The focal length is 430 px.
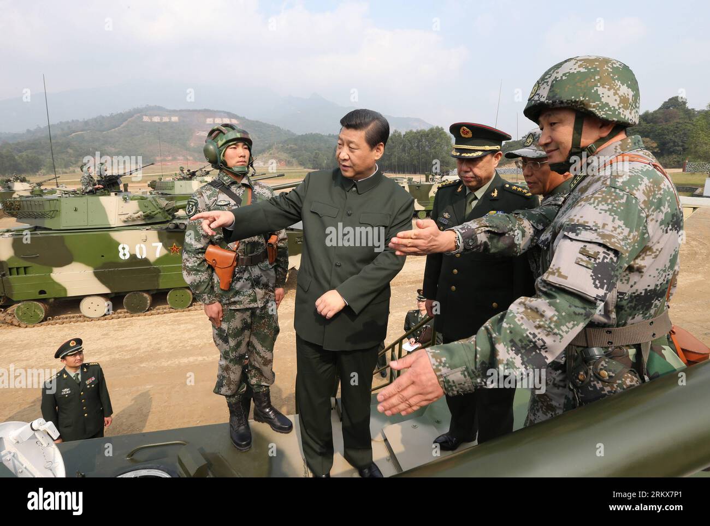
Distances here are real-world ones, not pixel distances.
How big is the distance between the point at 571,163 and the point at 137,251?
947 cm

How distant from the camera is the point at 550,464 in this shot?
35.0 inches

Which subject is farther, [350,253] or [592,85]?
[350,253]

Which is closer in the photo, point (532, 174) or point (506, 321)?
point (506, 321)

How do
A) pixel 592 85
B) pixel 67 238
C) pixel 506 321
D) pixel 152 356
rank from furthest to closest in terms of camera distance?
pixel 67 238 → pixel 152 356 → pixel 592 85 → pixel 506 321

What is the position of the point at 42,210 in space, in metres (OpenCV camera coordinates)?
(-6.79, -1.13, 9.39)

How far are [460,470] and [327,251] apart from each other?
160cm

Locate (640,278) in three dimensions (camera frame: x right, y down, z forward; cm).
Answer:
(94, 5, 141)

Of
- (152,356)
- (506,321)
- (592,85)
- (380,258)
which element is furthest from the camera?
(152,356)

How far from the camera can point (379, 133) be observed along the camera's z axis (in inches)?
93.1

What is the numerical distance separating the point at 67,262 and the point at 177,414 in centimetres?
536

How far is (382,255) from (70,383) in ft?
11.8

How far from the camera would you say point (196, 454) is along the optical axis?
93.3 inches

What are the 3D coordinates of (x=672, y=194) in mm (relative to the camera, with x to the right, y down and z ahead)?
(1026, -221, 1396)

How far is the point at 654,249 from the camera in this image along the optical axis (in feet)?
4.50

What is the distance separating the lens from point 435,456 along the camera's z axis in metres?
2.86

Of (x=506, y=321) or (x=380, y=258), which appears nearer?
(x=506, y=321)

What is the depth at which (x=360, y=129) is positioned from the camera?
2.30 metres

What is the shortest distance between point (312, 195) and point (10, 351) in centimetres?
832

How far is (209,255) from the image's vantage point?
9.82ft

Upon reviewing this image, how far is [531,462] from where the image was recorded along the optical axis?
89cm

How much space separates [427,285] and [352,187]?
1200 millimetres

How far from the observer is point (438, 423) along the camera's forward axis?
129 inches
